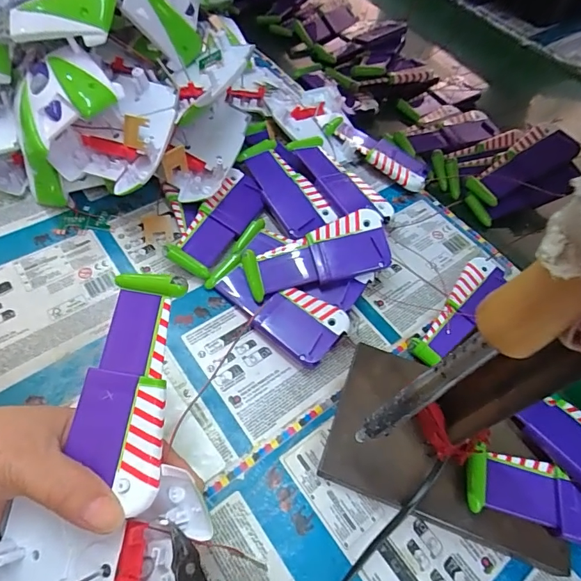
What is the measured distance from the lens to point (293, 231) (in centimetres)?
37.5

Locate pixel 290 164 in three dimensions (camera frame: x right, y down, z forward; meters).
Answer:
(0.000, -0.125, 0.412)

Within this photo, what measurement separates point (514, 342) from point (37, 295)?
1.142ft

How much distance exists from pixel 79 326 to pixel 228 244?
137 mm

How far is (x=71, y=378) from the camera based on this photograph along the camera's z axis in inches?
12.07

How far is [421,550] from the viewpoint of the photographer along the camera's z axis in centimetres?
26.2

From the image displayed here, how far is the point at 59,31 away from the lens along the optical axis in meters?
0.323

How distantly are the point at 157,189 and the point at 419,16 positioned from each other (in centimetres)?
60.7

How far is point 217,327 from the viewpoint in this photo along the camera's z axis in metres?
0.337

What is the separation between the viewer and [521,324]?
0.426 ft

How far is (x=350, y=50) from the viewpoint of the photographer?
1.861 ft

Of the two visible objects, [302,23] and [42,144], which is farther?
[302,23]

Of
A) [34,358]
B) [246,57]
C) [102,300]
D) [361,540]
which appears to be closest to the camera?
[361,540]

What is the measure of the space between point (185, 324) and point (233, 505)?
0.455ft

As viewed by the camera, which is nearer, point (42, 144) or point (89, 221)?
point (42, 144)

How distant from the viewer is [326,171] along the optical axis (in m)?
0.399

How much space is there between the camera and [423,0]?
0.725 metres

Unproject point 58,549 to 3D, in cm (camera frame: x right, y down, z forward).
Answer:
(-11.8, 13.2, 21.2)

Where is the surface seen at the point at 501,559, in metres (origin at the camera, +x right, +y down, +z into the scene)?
(0.133, 0.169, 0.262)

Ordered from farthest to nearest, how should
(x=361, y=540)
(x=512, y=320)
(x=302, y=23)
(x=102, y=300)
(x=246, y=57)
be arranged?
(x=302, y=23), (x=246, y=57), (x=102, y=300), (x=361, y=540), (x=512, y=320)

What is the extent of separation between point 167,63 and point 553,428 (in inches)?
17.32

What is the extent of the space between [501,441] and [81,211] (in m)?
0.398

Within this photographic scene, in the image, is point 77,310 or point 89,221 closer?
point 77,310
